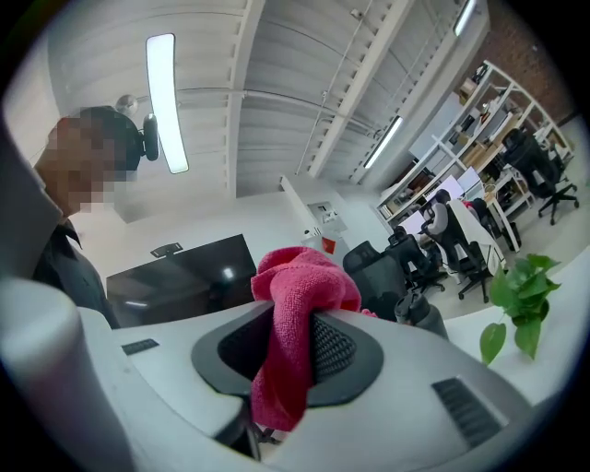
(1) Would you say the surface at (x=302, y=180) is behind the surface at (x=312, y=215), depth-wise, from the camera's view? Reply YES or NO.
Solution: YES
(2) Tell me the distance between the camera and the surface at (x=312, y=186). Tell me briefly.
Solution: Looks like 7.7 ft.
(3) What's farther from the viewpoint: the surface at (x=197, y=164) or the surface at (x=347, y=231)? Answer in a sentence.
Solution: The farther one is the surface at (x=347, y=231).
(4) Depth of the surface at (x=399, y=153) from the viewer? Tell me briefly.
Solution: Somewhere near 8.3 ft.
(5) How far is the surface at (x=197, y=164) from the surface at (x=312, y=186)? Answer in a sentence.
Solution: That's roughly 5.9 ft.
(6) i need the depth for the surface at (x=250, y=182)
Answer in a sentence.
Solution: It's roughly 7.1 ft from the lens.
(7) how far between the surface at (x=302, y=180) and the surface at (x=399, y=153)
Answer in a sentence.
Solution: I get 8.4 ft.
